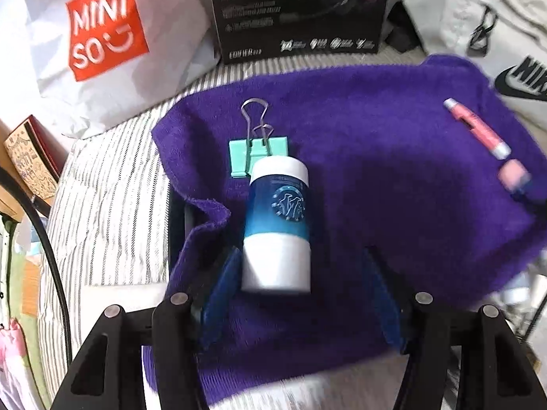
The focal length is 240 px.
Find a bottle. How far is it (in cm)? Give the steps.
Pixel: (277, 222)
Endpoints: (245, 223), (308, 225)
Apparent size = sqrt((308 - 245)^2 + (225 - 223)^2) = 63 px
Actual size ≈ 3.2 cm
Distance from the camera = focal length * actual size / apparent size = 240 * 3.2 / 63 = 12.2 cm
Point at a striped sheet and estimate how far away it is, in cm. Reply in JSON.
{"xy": [106, 214], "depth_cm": 16.4}
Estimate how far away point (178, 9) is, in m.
0.163
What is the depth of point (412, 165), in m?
0.181
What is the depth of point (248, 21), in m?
0.225
